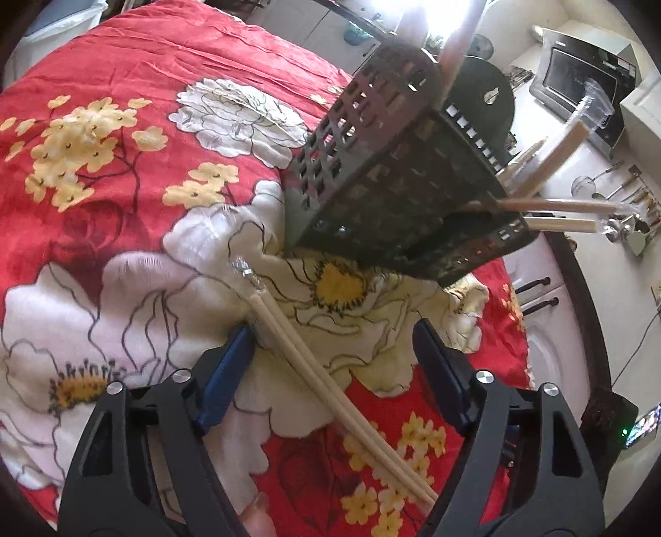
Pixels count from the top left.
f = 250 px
The distance from the camera to the surface at (371, 263) comes out to 16.5 cm.
The distance from the camera to the surface at (320, 351) comes out to 12.2 cm.
The distance from the camera to the surface at (455, 289) comes out to 23.7 cm.
The distance from the camera to the surface at (402, 278) comes out to 17.7 cm.
The distance from the camera to the surface at (304, 301) comes out to 12.9 cm.
The distance from the camera to the surface at (254, 141) comes out to 16.1 cm.
